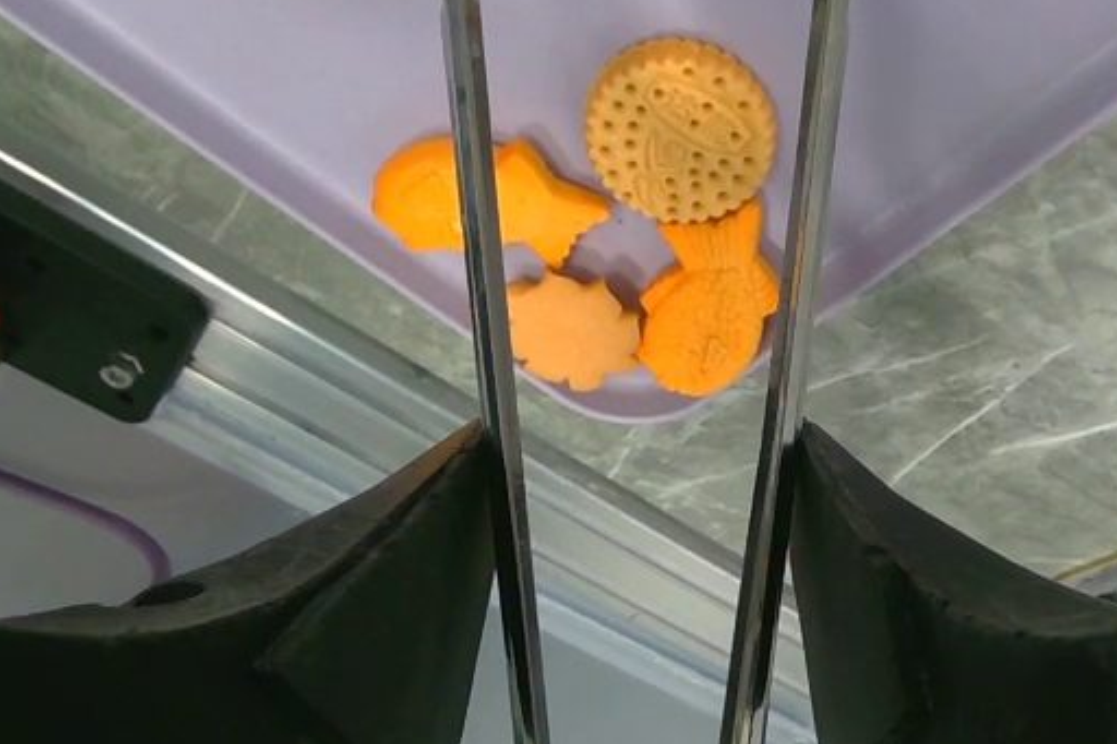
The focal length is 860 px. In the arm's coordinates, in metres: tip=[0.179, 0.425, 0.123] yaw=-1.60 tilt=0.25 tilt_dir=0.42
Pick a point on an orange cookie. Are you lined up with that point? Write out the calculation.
Orange cookie: at (679, 127)
Going straight down, the gripper lands at: (694, 188)
Error right in the picture ≈ -0.003 m
Error up in the picture ≈ 0.017 m
Picture right, in the arm's axes = (cos(yaw), sin(yaw)) = (cos(-1.60), sin(-1.60)) = (-0.029, -1.000)
Picture up, in the arm's axes = (-sin(yaw), cos(yaw)) = (1.000, -0.029)
Move = error right · picture right + error up · picture up = -0.003 · (-0.029, -1.000) + 0.017 · (1.000, -0.029) = (0.017, 0.003) m
Goal = tip + move = (0.179, 0.425) + (0.017, 0.003) = (0.196, 0.428) m
Distance to move = √(0.017² + 0.003²) = 0.017 m
Lined up (within 0.02 m)? 0.017 < 0.02, so yes
